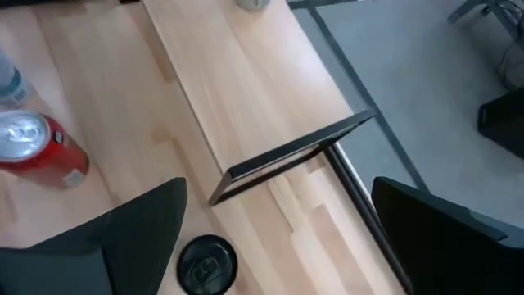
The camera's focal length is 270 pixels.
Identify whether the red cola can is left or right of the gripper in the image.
Easy: left.
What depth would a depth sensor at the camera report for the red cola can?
That's 260 millimeters.
